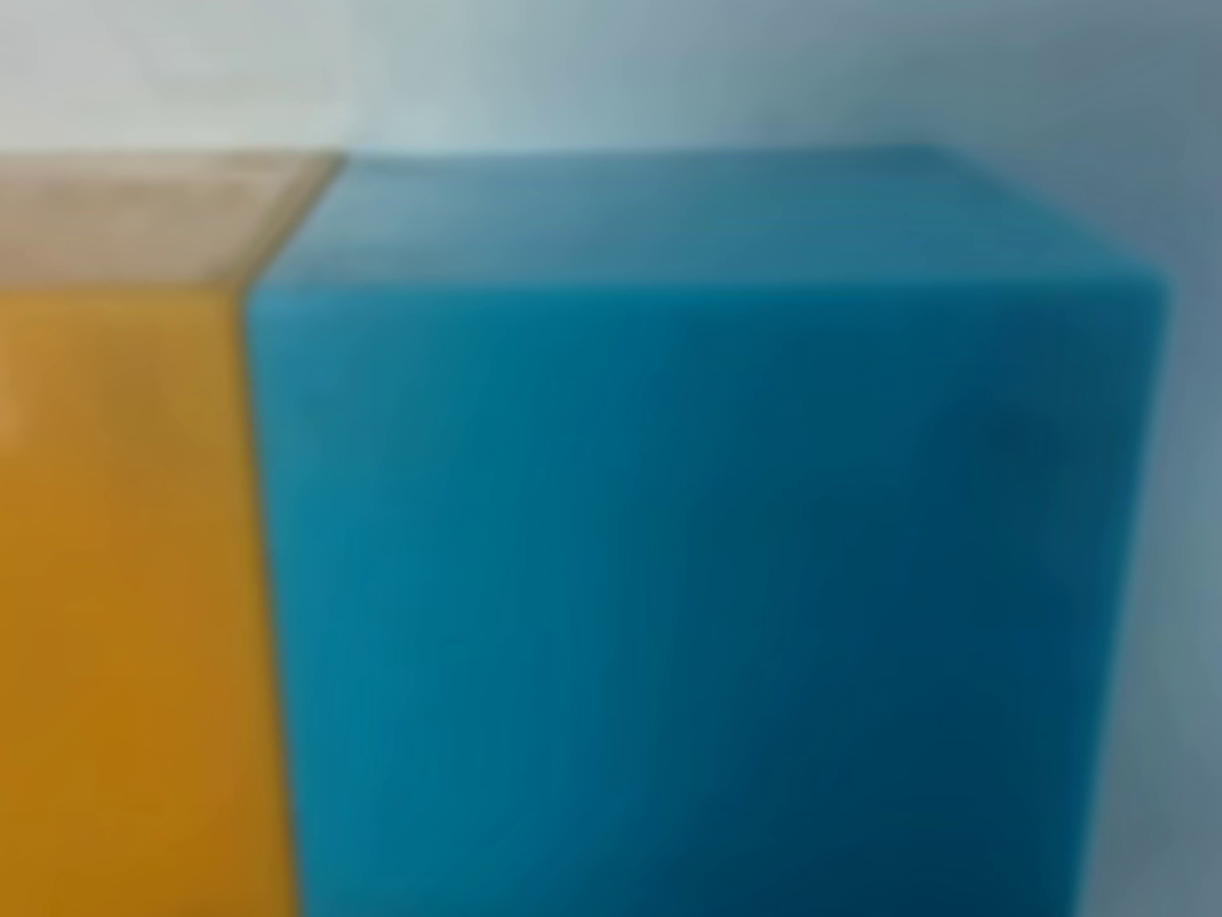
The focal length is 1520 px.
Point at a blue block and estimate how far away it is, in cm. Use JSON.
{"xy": [698, 481], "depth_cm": 7.2}
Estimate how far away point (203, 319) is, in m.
0.069
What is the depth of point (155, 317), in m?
0.069
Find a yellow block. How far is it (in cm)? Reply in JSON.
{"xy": [13, 822], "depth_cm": 7.9}
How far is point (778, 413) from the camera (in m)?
0.070
